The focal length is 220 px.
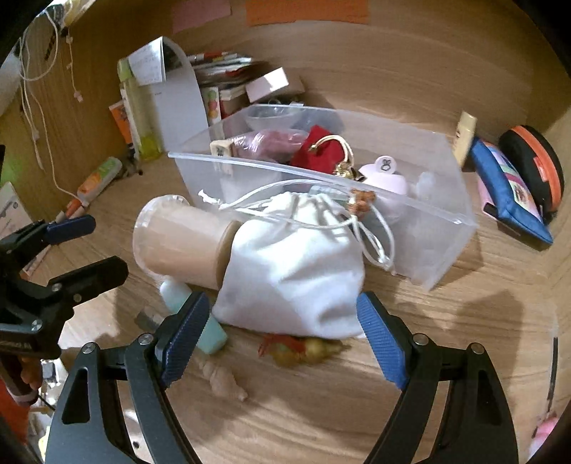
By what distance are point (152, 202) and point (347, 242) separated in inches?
5.24

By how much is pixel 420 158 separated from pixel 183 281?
0.912 feet

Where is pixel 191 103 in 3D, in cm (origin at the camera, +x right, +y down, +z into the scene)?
(-14.2, -21.0, 27.7)

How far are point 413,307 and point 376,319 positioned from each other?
83 millimetres

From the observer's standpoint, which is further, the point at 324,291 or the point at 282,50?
the point at 282,50

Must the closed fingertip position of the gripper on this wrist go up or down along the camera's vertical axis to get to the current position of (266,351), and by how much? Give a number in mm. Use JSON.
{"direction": "down", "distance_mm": 35}

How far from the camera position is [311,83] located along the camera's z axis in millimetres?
309

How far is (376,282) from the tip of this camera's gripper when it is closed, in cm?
7.9

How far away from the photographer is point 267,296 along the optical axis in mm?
110

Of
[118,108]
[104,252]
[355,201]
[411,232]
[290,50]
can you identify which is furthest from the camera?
[118,108]

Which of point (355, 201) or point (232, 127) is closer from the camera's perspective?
point (355, 201)

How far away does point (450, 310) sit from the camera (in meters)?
0.133

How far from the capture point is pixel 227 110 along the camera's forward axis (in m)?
0.294

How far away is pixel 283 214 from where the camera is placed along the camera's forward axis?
0.401 ft

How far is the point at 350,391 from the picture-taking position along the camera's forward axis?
10.8 centimetres

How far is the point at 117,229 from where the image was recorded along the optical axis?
22.6 centimetres

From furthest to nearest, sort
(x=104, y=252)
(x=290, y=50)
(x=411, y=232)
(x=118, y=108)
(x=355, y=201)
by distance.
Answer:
(x=118, y=108) > (x=290, y=50) > (x=104, y=252) > (x=411, y=232) > (x=355, y=201)

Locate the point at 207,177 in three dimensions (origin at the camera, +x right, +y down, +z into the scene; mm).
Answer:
(-66, -53, 184)

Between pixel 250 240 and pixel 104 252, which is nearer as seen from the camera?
pixel 250 240

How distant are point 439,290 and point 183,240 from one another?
0.200 metres

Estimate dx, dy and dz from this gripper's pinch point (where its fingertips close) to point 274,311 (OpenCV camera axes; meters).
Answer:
(-0.005, 0.003, -0.016)

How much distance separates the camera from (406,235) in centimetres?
12.8

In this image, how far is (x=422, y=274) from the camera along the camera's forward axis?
0.471 feet

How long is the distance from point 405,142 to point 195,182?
0.238 meters

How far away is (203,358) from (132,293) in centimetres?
9.7

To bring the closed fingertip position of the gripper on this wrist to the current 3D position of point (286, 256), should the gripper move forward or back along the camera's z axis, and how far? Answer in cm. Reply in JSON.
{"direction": "back", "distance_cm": 2.0}

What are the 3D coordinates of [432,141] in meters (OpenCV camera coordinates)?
(0.173, -0.110, 0.192)
